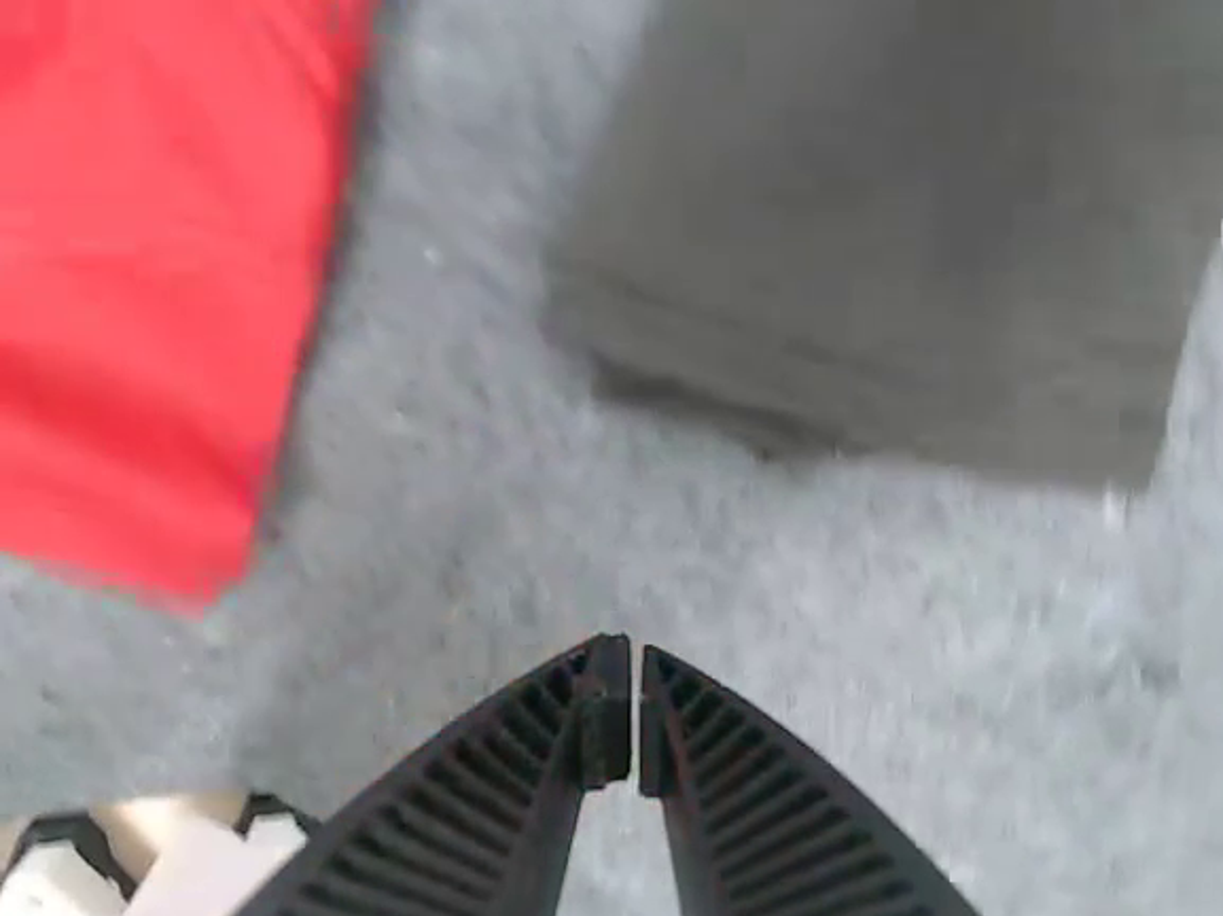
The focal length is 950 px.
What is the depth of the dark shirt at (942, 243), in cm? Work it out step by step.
True span: about 15.5 cm
Edges: (556, 243), (1217, 243)
Apparent span = 1217 - 556 = 661 px
Depth = focal length * true span / apparent span = 950 * 15.5 / 661 = 22.3 cm
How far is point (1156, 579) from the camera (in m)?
0.290
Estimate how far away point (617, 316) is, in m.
0.218
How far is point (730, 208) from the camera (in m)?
0.223
